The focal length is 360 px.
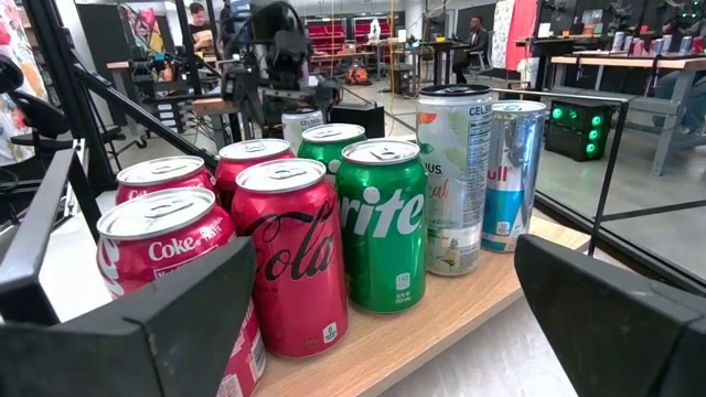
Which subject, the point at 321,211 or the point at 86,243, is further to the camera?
the point at 86,243

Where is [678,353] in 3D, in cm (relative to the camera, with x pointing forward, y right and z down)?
(5.8, 5.4, 2.5)

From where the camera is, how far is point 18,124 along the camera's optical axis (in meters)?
2.626

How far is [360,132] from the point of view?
0.303 metres

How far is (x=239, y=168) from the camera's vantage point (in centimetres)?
25.4

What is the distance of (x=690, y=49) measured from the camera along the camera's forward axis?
2.702 meters

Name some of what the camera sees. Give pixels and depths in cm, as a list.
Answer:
- shelf stand red Coca-Cola cans (289, 259): 21.0 cm

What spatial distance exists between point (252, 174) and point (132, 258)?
0.263 feet

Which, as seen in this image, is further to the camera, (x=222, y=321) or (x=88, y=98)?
(x=88, y=98)

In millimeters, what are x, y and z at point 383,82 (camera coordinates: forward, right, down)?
(5153, 436, -1677)

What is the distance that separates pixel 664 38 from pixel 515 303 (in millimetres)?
3501

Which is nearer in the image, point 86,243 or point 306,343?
point 306,343

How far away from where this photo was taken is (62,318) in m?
0.352

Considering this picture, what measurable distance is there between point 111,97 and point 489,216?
72.9 centimetres

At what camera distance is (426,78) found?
16.525 feet

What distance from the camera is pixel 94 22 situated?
405.3cm

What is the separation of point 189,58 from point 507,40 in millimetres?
3978

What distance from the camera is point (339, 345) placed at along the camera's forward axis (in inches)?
9.95
